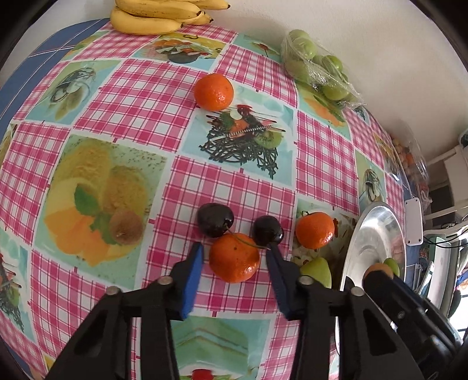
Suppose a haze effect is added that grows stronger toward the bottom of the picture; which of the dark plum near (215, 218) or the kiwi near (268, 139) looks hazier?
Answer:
the dark plum
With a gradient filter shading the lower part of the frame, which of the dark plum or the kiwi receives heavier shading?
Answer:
the dark plum
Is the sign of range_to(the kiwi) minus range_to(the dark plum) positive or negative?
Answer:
positive
